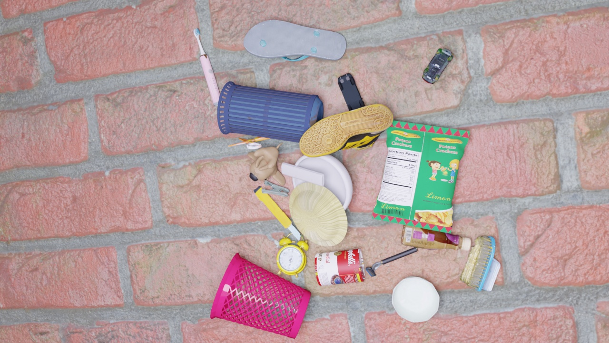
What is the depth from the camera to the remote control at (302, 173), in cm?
111.7
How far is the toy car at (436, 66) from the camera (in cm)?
107.7
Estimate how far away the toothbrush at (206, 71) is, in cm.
121.9
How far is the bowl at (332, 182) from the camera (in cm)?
113.4
